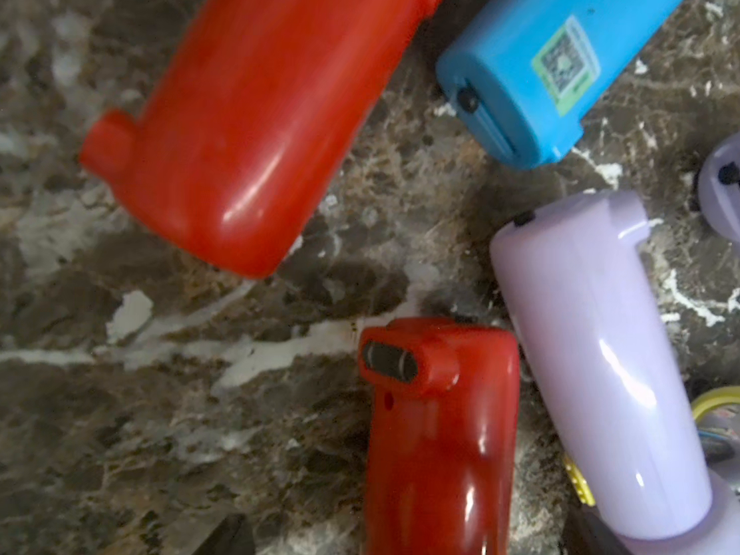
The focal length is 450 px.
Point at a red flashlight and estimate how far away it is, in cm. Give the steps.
Position in the image: (437, 473)
Edge pixels: (365, 499), (510, 506)
Size in pixels = sqrt((510 - 365)**2 + (506 - 499)**2) = 145 px
True size ~ 3.4 cm
Depth = focal length * true size / size in pixels = 450 * 3.4 / 145 = 10.6 cm
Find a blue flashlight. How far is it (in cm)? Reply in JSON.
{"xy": [603, 10], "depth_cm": 10.5}
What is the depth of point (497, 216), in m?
0.14
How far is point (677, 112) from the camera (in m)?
0.16
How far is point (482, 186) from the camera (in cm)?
13.3
